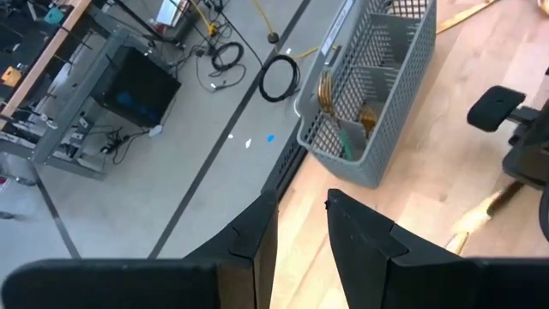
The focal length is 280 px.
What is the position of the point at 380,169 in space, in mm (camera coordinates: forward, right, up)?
(452, 169, -20)

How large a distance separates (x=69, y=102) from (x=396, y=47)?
2.385 meters

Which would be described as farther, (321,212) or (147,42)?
(147,42)

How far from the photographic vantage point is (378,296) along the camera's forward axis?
6.4cm

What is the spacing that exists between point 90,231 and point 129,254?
1.880 ft

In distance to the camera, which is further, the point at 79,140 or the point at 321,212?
the point at 79,140

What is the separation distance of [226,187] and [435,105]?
142.3 centimetres

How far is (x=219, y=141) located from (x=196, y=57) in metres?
0.987

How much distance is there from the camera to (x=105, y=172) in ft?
8.070

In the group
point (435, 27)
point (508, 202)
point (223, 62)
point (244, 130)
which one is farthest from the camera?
point (223, 62)

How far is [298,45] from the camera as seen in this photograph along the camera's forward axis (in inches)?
76.22

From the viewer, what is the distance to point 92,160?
8.485ft

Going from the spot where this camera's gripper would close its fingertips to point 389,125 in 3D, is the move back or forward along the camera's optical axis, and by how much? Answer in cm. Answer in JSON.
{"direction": "forward", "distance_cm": 30.1}

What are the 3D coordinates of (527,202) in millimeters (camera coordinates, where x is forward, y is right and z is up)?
(372, 339, -62)

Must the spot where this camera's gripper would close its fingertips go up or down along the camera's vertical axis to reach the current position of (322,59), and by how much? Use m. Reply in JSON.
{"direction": "up", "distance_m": 0.153}

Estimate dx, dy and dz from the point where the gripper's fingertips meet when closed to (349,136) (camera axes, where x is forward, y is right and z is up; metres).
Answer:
(0.328, 0.104, 0.052)

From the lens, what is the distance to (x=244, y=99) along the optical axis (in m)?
1.973

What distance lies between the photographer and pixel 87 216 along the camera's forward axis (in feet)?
7.618

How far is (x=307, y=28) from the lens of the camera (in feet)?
6.439

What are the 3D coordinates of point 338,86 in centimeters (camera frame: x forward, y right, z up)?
(43.4, 9.6, 11.1)

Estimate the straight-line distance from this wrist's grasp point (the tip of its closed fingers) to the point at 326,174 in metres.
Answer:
0.429

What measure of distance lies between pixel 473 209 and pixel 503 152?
9.6cm

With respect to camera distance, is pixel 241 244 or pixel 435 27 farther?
pixel 435 27

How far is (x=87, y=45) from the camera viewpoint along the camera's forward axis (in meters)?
2.187

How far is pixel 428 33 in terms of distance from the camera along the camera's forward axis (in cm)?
43.1

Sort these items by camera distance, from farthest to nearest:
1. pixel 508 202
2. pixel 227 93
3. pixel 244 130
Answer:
pixel 227 93 > pixel 244 130 > pixel 508 202

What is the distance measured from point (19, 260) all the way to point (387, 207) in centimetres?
342.7
